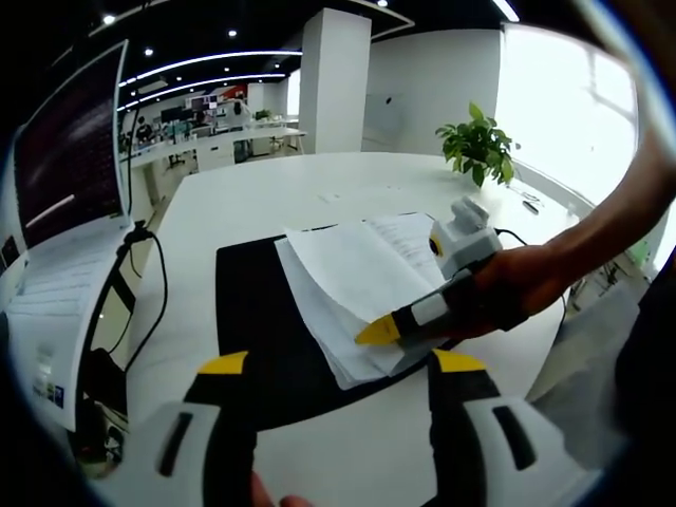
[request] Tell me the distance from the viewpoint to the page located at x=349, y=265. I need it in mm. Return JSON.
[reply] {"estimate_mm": 351}
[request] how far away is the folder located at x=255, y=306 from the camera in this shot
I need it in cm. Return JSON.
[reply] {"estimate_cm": 27.5}
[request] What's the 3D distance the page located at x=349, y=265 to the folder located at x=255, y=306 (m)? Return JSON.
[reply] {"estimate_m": 0.157}
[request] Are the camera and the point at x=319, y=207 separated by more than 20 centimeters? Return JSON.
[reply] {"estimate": true}
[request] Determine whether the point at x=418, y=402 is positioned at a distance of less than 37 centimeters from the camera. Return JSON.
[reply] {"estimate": true}
